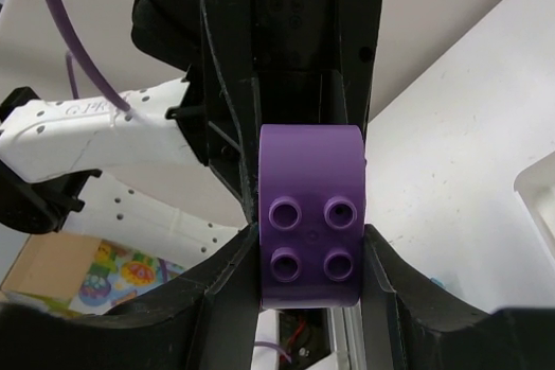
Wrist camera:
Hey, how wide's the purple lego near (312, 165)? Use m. 0.030 m
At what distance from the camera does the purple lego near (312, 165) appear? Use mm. 123 mm
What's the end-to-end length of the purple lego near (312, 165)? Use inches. 2.2 in
